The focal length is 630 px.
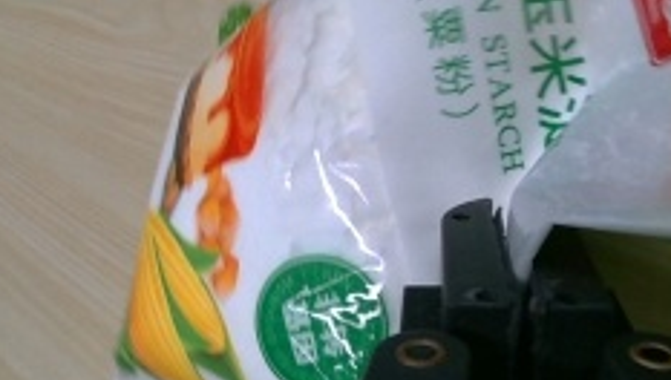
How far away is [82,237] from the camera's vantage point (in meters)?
0.232

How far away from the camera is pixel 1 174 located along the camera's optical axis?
274 mm

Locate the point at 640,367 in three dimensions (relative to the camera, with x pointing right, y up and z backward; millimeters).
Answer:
(32, -19, -62)

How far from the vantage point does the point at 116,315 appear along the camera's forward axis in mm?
206

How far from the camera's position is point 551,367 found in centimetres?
7.1

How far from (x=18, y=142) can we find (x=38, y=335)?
3.76 inches

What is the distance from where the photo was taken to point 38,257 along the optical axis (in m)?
0.238

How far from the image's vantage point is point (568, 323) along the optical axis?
70mm

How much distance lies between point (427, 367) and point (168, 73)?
209 millimetres

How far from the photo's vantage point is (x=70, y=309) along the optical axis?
21.8 cm

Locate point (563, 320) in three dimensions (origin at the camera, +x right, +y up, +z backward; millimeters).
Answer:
(27, -15, -70)

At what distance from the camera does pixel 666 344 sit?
6.5cm

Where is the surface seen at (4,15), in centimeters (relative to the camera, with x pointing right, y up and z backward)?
(-16.0, 8.6, -33.9)

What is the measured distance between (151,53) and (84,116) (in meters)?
0.036

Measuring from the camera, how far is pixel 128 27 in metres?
0.282
